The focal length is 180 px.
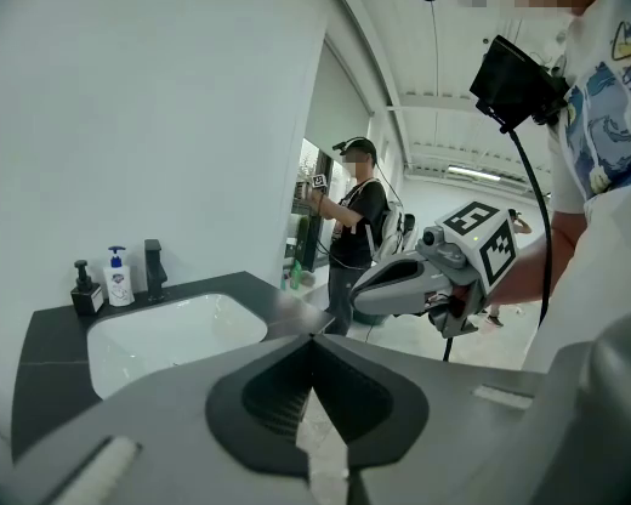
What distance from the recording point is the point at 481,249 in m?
0.136

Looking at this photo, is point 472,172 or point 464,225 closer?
point 464,225

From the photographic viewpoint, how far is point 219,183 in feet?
1.982

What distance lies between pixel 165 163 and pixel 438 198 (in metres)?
4.652

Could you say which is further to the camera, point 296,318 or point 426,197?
point 426,197

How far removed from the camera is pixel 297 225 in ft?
5.660

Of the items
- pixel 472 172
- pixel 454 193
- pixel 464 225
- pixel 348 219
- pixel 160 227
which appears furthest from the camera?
pixel 454 193

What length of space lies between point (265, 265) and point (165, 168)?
24.64 inches

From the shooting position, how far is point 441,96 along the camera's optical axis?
5.085 ft

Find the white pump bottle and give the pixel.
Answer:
[118,279]

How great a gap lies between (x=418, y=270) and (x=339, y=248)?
887mm

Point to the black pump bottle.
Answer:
(85,290)

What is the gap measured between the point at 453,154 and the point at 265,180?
374.7 centimetres

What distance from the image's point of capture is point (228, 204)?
2.178 feet

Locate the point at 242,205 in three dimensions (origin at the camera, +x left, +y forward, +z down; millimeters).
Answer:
(307, 719, -195)

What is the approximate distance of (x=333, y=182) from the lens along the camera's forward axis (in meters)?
1.612

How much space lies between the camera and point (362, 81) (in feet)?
4.669

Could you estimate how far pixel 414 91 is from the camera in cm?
165.8

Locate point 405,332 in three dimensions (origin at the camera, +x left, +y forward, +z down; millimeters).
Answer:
(-987, 1802, 873)
